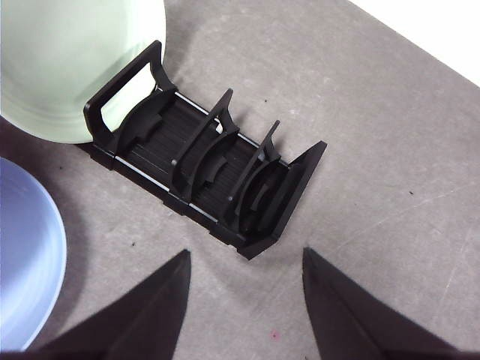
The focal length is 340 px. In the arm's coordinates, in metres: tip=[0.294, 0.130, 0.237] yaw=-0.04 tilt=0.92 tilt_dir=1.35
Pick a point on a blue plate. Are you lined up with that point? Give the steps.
Blue plate: pixel (32, 232)
Going straight down, the gripper lands at: (188, 328)
Gap right in the image ≈ -0.140 m
Gap up in the image ≈ 0.066 m
Image right, in the arm's axes = (cos(yaw), sin(yaw)) = (cos(-0.04), sin(-0.04)) = (0.999, -0.040)
Image up, in the arm's axes = (-sin(yaw), cos(yaw)) = (0.040, 0.999)
Move = gap right × image right + gap up × image up = -0.140 × (0.999, -0.040) + 0.066 × (0.040, 0.999) = (-0.137, 0.072) m
Goal = tip + move = (0.294, 0.130) + (-0.137, 0.072) = (0.157, 0.202) m
Distance to move = √((-0.137)² + 0.072²) = 0.155 m
Lined up (within 0.02 m)? 0.155 ≥ 0.02, so no
